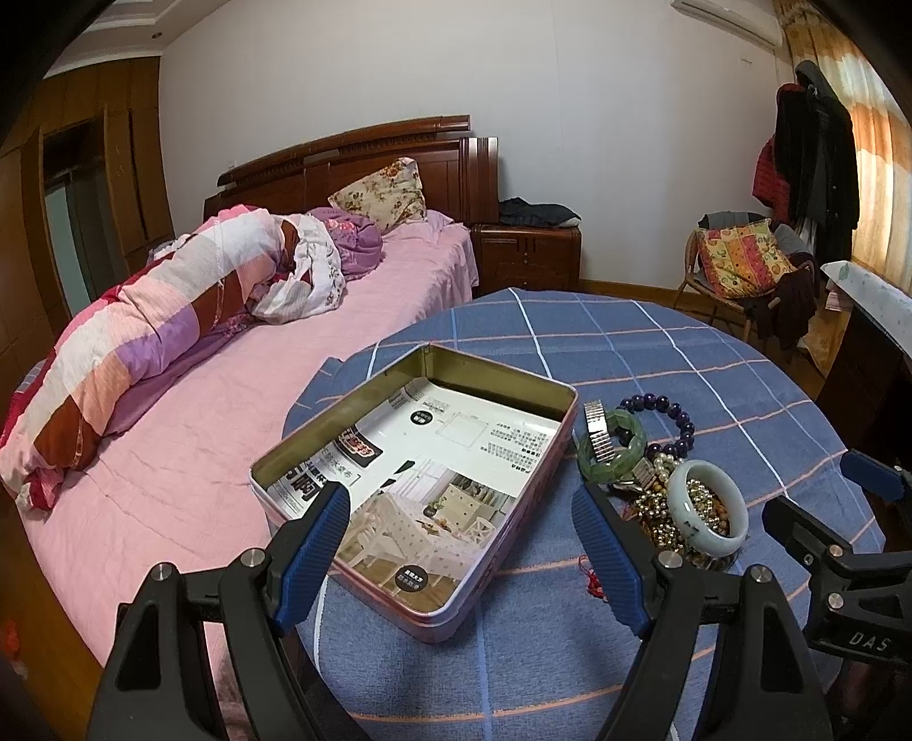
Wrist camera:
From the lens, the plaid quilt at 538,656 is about 5.6 inches away.
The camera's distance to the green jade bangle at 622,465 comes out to 8.6 inches.
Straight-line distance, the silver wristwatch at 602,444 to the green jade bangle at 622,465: 1.3 inches.
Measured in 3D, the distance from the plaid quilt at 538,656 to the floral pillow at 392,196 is 68.7 inches.
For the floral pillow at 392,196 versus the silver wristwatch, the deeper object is the floral pillow.
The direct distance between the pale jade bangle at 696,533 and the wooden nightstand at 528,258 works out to 64.2 inches.
